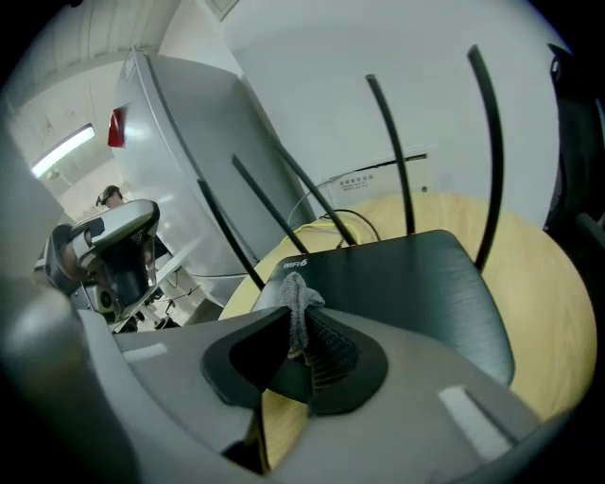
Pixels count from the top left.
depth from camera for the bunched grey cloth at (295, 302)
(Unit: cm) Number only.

10

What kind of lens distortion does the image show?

Wide-angle fisheye distortion

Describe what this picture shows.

A gripper holds a piece of grey cloth over a dark Wi-Fi router with several antennas on a round wooden table, with a tall grey cabinet or fridge and a white wall behind.

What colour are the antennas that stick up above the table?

Black

